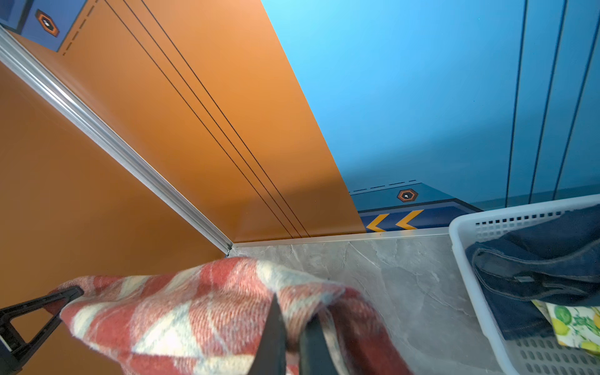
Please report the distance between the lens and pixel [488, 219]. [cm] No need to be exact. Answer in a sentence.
It's about 41 cm away.
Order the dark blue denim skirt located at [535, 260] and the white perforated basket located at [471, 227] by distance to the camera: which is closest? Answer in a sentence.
The dark blue denim skirt is closer to the camera.
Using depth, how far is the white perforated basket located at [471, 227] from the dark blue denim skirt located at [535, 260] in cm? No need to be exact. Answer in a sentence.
My estimate is 10 cm.
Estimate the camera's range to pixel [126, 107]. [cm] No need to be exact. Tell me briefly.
Roughly 57 cm.
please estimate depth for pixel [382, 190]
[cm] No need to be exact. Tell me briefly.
53 cm, roughly.
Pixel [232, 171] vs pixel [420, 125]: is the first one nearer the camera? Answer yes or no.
No.
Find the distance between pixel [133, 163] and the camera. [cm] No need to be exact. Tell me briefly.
Roughly 69 cm from the viewpoint.
